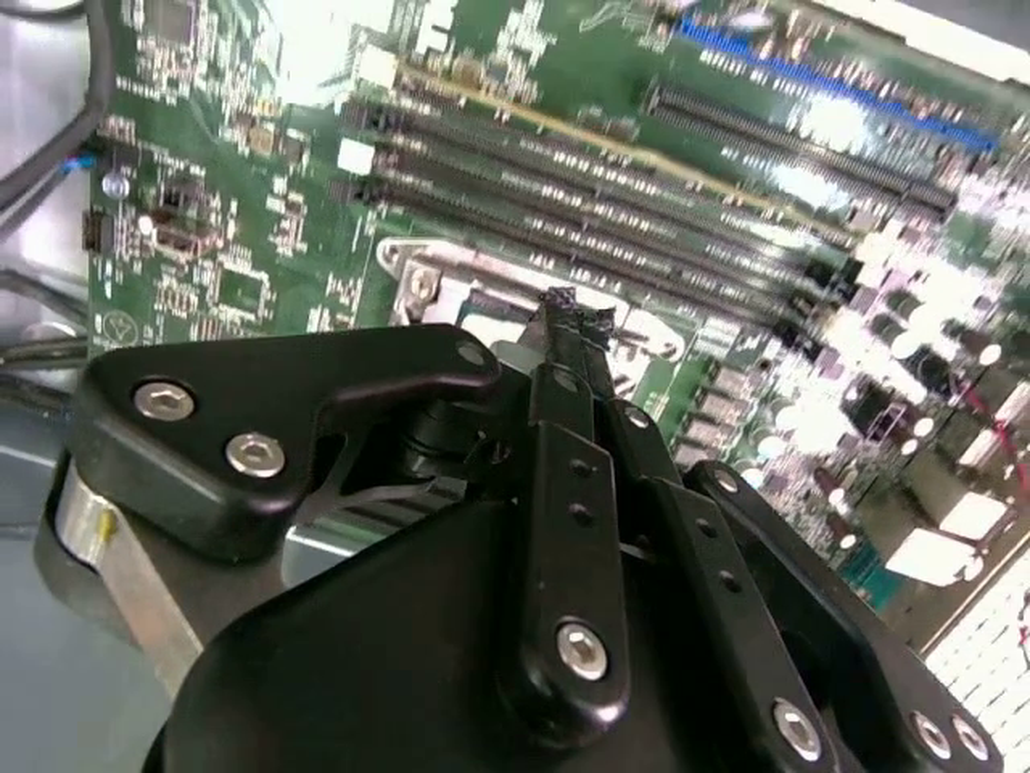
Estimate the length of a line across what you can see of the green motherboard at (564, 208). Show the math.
Real size ~ 28.1 cm
Endpoints: (117, 81), (1009, 336)
Apparent size = sqrt((1009 - 117)**2 + (336 - 81)**2) = 928 px
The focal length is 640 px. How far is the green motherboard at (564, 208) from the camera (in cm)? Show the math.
Distance = focal length * real size / apparent size = 640 * 28.1 / 928 = 19.4 cm
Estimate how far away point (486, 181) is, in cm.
18.6
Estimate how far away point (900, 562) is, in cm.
20.6
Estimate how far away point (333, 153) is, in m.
0.188
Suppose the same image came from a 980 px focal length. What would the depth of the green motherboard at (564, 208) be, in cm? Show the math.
Distance = focal length * real size / apparent size = 980 * 28.1 / 928 = 29.7 cm
